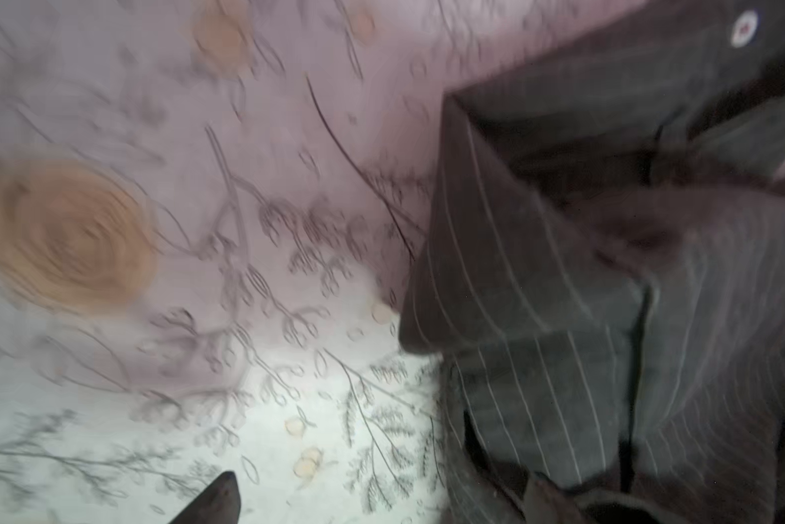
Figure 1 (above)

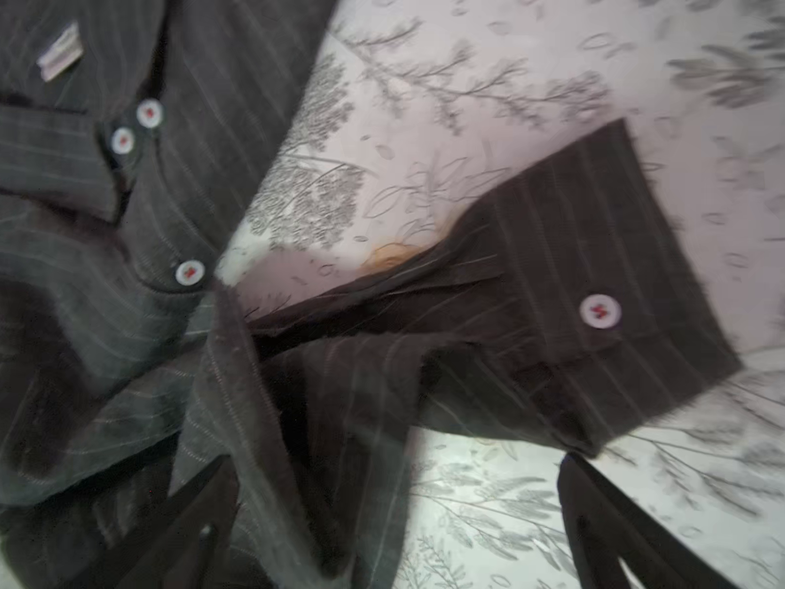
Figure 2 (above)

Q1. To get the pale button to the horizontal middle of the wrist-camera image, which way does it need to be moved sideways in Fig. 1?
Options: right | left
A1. left

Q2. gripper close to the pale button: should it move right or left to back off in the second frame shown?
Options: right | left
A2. left

